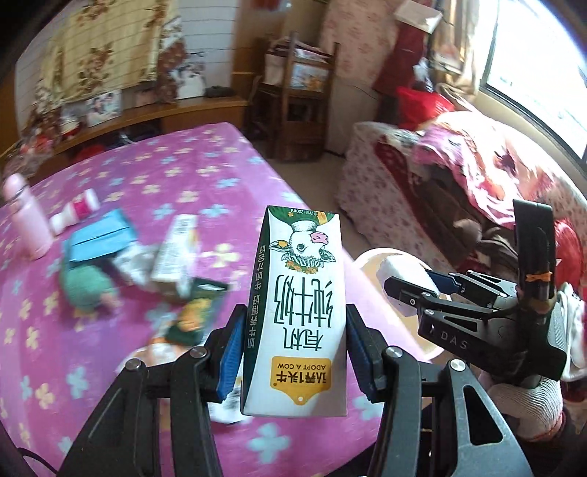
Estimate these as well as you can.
A string stretched from the bin at x=367, y=257 to the white carton at x=176, y=253 would measure 368 millimetres.
From where the picture was taken, the foam block at x=396, y=268 is about 190 millimetres away.
Seen from the camera, the pink flowered table at x=206, y=176 lies at a depth of 423 millimetres.
The distance from the blue carton at x=99, y=239 to the pink flowered table at x=206, y=176 is 260 millimetres.
The straight-line distance between the wooden shelf at x=297, y=95 and the green wrapper at x=194, y=312 is 1434 millimetres.
Between the green wrapper at x=194, y=312 and point x=380, y=116, the greater distance from the camera belongs to point x=380, y=116.
